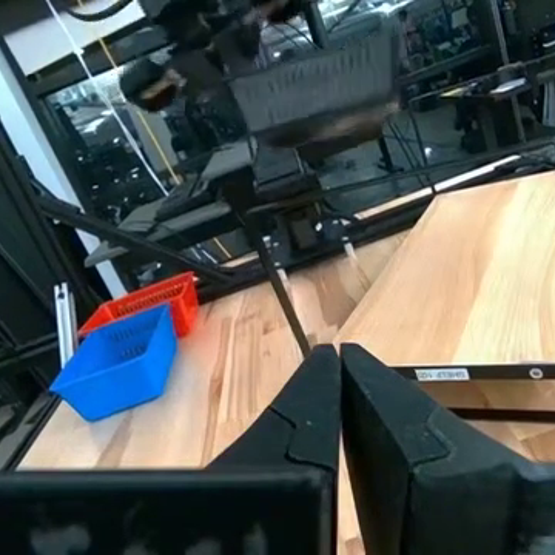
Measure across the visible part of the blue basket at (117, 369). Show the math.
Actual size ~ 14.7 cm
Opposite edges: (53, 391), (175, 344)
Apparent size = sqrt((175 - 53)**2 + (391 - 344)**2) = 131 px
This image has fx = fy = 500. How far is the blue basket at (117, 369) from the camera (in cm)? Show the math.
Distance from the camera = focal length * actual size / apparent size = 500 * 14.7 / 131 = 56.1 cm
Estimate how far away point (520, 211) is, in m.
0.537
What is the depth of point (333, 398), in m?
0.078
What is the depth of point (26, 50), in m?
3.492
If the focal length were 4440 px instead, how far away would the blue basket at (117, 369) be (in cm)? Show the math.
Distance from the camera = focal length * actual size / apparent size = 4440 * 14.7 / 131 = 498.2 cm
